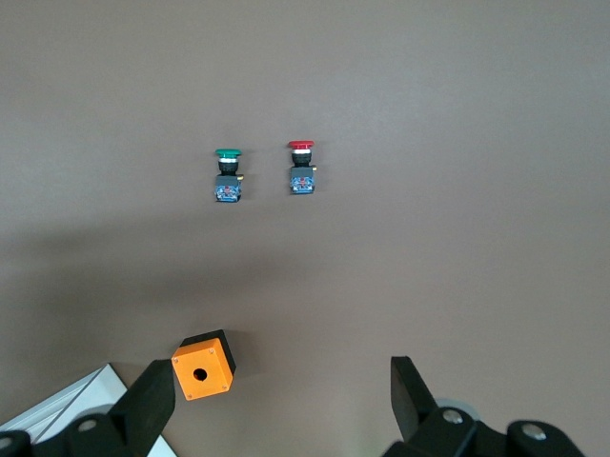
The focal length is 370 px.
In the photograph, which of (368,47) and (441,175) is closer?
(368,47)

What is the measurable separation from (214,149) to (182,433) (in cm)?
51.5

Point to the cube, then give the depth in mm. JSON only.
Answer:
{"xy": [201, 364], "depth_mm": 569}

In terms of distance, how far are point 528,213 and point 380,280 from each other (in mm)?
258

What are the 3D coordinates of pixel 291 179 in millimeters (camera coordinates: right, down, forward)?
(-24, -76, 552)

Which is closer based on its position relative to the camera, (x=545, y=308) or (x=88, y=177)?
(x=88, y=177)

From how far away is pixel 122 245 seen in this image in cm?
59.8

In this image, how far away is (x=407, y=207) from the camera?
58.4 cm

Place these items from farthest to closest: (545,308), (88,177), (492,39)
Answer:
1. (545,308)
2. (88,177)
3. (492,39)

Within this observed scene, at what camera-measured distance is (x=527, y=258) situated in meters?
0.60

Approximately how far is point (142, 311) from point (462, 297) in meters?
0.54

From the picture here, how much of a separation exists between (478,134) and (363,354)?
1.329 feet

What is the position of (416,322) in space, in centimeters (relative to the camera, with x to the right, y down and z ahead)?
(18.4, 15.7, 62.4)

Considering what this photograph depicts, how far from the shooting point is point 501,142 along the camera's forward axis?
0.56 metres

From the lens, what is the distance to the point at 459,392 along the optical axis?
0.65 m

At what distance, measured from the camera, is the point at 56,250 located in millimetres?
601

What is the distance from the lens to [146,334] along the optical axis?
2.067 ft

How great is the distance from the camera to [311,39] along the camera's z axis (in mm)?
534
